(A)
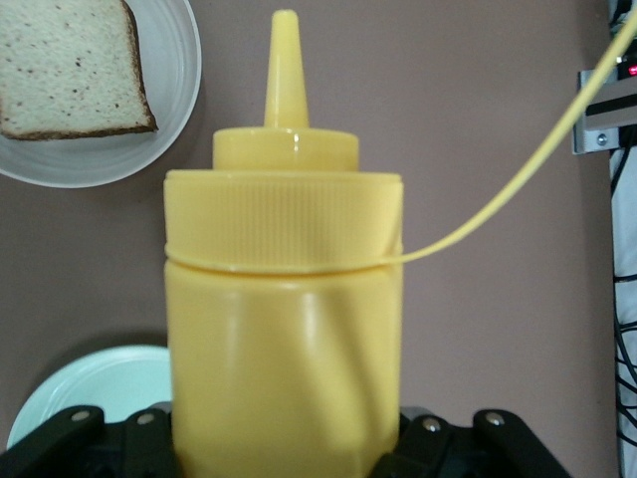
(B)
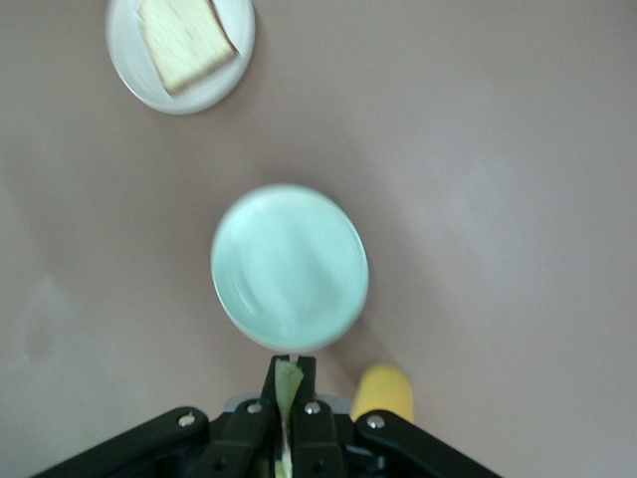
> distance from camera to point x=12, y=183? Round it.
I'd estimate 58 cm.
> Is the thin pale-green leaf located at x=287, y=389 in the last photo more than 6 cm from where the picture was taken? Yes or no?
yes
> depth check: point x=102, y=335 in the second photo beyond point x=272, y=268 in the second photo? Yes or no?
yes
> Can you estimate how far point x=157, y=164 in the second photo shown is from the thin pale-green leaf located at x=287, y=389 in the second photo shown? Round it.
The distance is about 47 cm.
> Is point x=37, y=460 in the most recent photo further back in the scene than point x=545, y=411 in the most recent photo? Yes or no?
yes
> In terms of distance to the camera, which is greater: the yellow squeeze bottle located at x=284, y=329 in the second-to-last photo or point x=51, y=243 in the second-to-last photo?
point x=51, y=243 in the second-to-last photo
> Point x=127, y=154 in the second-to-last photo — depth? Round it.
Point x=127, y=154 in the second-to-last photo sits about 30 cm away.
